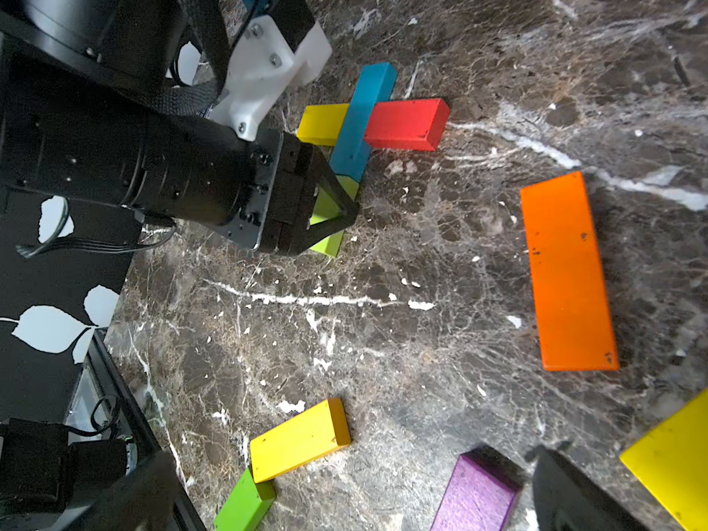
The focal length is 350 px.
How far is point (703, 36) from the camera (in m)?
0.17
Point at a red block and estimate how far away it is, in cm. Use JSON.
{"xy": [406, 122], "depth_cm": 25.4}
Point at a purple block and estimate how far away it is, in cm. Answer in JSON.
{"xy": [479, 494], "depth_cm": 17.1}
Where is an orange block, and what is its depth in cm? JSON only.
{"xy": [567, 273], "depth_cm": 16.8}
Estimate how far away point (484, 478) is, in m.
0.17
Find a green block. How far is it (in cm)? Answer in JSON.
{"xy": [251, 497], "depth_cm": 27.0}
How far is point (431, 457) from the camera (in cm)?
20.4
